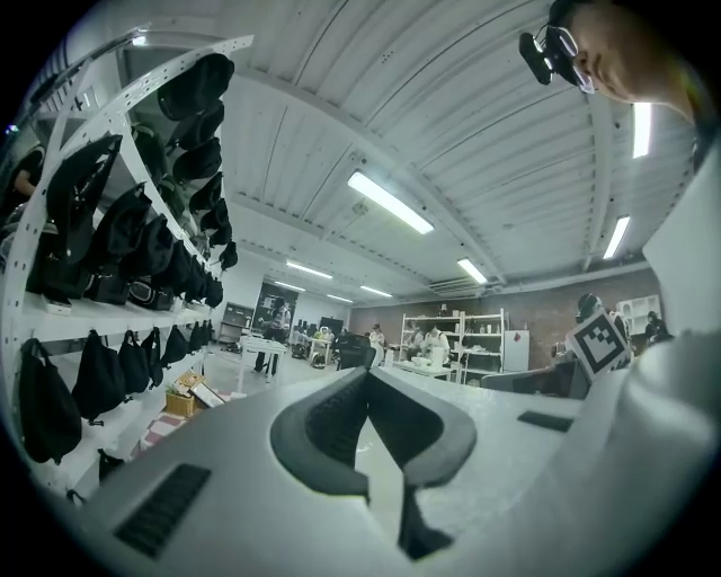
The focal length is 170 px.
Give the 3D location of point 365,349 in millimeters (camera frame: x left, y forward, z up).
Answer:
(-34, 2202, -858)

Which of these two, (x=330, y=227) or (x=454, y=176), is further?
(x=330, y=227)

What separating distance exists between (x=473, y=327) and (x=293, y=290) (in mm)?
5122

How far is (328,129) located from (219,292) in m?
1.884

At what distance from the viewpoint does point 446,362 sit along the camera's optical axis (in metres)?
2.573

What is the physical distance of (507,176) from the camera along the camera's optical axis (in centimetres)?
130.4

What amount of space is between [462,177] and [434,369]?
8.308 feet

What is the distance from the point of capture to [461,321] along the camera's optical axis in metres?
3.880

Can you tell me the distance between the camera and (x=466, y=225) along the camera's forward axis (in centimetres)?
215.5

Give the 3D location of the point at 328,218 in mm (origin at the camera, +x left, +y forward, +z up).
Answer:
(574, 2679, 1132)

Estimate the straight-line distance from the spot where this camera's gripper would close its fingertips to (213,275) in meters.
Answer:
1.779

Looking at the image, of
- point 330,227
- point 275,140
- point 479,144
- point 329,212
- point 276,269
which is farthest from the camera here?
point 276,269

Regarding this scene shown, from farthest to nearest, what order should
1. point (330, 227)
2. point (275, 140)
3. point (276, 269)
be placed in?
point (276, 269), point (330, 227), point (275, 140)

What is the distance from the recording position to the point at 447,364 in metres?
2.631

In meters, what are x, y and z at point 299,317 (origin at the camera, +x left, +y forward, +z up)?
(2.017, 5.136, -0.983)

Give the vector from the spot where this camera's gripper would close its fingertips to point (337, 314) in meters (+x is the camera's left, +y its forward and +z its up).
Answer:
(0.909, 5.779, -0.962)

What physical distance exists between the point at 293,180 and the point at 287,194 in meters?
0.329

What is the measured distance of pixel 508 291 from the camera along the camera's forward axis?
3.447m

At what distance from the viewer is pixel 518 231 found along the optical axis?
6.580ft

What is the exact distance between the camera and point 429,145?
128.1 cm

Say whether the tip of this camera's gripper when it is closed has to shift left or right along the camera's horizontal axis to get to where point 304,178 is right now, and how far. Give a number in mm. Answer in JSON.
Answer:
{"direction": "left", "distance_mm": 756}

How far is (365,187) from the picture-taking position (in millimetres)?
1530

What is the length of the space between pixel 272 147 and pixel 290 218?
1288 millimetres

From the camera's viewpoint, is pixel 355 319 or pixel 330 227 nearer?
pixel 330 227

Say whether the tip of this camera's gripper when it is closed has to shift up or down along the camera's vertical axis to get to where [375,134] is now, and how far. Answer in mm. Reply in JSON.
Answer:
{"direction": "up", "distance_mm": 1454}

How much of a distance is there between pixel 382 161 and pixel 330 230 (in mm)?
1610

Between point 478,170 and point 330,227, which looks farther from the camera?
point 330,227
